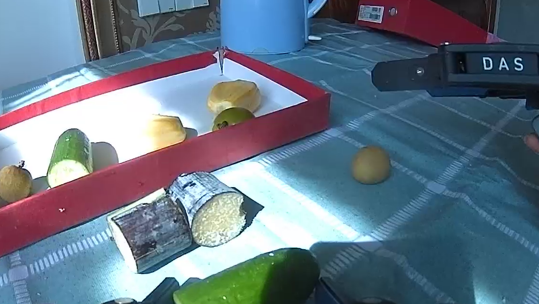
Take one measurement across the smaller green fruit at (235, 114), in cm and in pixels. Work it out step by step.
True size ≈ 2.8 cm
Edge pixels: (213, 121), (249, 110)
Apparent size = √((249 − 213)² + (121 − 110)²) = 38 px
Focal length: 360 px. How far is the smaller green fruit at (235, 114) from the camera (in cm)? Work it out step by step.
Depth = focal length × true size ÷ apparent size = 360 × 2.8 ÷ 38 = 26.5 cm
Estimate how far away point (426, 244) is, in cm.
19.0
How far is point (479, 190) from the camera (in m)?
0.232
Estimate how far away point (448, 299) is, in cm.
15.7
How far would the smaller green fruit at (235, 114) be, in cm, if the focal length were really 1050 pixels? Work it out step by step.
Depth = focal length × true size ÷ apparent size = 1050 × 2.8 ÷ 38 = 77.4 cm
